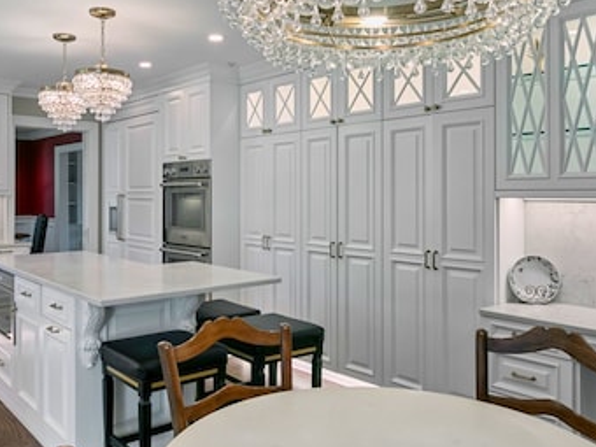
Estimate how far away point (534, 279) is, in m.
3.139
